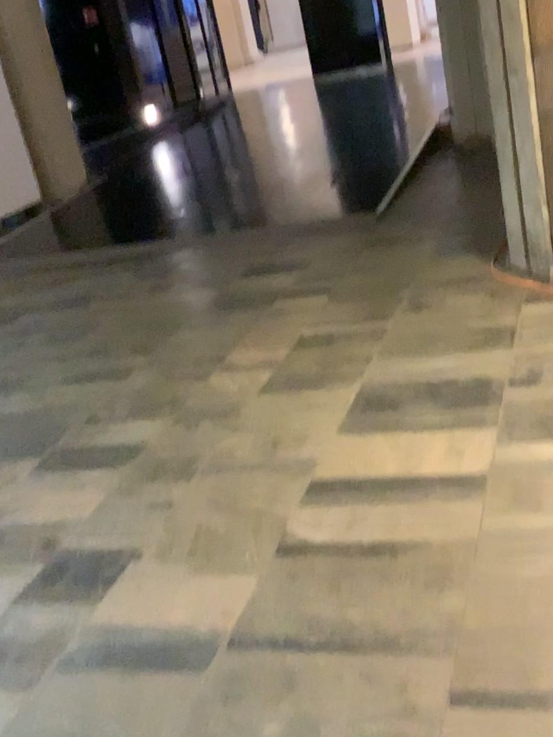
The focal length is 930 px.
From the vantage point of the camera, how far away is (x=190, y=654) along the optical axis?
2.42 meters

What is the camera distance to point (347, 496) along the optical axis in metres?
2.98

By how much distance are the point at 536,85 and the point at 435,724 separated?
295 cm

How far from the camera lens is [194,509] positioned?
3.12 meters

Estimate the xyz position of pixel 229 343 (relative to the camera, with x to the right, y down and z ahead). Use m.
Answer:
(-0.23, -0.12, 4.60)

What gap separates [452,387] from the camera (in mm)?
3567

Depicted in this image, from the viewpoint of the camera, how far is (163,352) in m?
4.66

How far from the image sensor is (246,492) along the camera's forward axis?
3.15m

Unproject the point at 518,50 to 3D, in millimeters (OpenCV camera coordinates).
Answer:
(1061, -1396, 3999)

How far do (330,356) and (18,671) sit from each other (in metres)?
2.05

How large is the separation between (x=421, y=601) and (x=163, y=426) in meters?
1.68

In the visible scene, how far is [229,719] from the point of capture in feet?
7.13

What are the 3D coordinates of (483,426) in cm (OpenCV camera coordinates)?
(72, 20, 322)

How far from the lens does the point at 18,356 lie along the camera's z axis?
501cm

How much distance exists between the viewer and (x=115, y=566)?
2.89 metres
